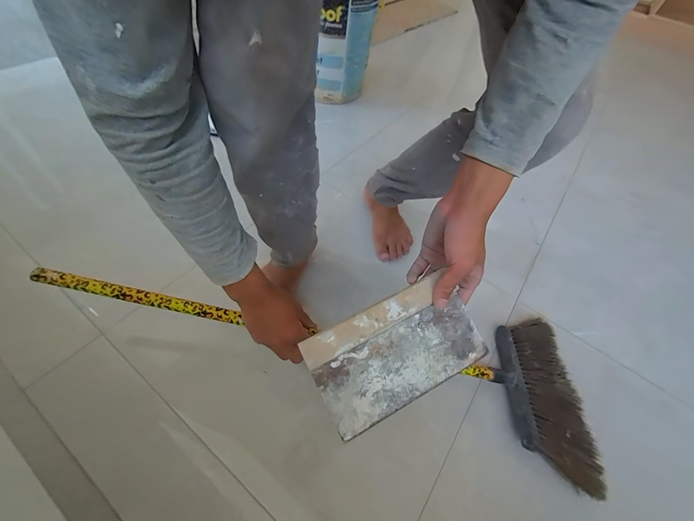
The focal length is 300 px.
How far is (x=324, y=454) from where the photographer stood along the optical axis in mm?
464

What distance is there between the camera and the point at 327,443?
0.471m

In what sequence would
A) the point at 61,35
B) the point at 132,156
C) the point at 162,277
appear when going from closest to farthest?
1. the point at 61,35
2. the point at 132,156
3. the point at 162,277

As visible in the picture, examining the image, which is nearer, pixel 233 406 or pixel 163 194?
pixel 163 194

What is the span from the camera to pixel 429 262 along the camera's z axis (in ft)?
1.261

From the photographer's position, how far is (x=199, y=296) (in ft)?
2.092

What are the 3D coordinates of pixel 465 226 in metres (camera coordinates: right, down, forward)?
(0.129, -0.037, 0.325)

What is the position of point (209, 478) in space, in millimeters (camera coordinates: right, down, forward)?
(-201, 319, 435)

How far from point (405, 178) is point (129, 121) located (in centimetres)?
46.6

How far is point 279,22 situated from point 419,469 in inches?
23.24

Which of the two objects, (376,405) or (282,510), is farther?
(282,510)

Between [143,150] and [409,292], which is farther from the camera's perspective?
[409,292]

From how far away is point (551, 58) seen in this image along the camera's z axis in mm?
276

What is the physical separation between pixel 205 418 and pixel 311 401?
176 millimetres

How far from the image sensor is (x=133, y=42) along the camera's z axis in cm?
19.7

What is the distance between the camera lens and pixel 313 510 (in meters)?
0.425

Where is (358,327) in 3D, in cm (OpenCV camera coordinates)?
(1.2, 7.4, 32.9)

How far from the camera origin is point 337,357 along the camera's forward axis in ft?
1.066

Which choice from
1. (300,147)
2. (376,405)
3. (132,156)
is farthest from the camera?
(300,147)

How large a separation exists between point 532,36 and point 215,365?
25.02 inches

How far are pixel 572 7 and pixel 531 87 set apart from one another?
64 mm

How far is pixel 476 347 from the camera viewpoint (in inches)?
13.96

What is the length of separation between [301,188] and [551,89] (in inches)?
11.92
